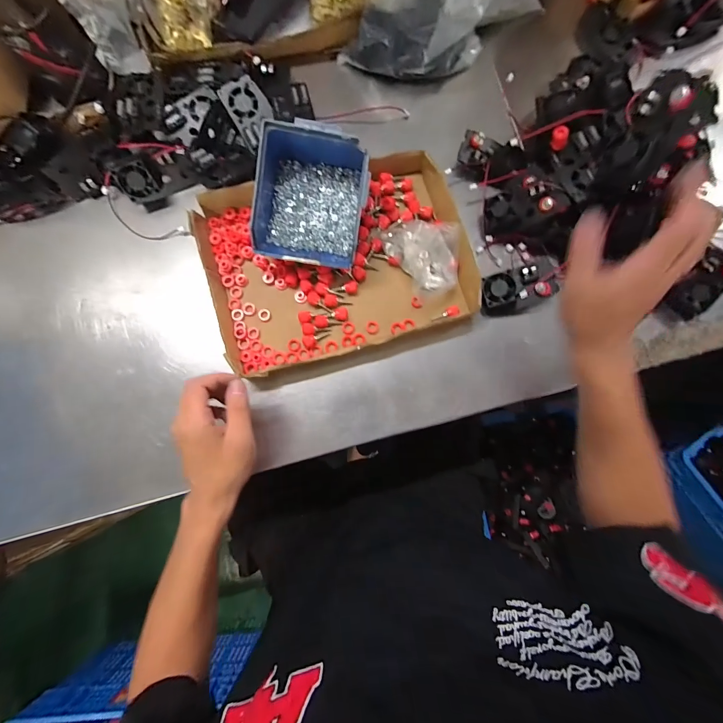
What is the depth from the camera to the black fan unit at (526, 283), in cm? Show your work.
Opposite edges: (480, 302), (559, 275)
Real span across the view ≈ 10.8 cm
Apparent span = √((559 − 480)² + (302 − 275)²) = 83 px
Focal length ≈ 330 px
Distance = focal length × real span ÷ apparent span = 330 × 10.8 ÷ 83 = 42.9 cm
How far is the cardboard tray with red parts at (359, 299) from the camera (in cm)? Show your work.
Opposite edges: (209, 294), (462, 223)
Real span across the view ≈ 33.7 cm
Apparent span = √((462 − 209)² + (294 − 223)²) = 263 px
Distance = focal length × real span ÷ apparent span = 330 × 33.7 ÷ 263 = 42.3 cm
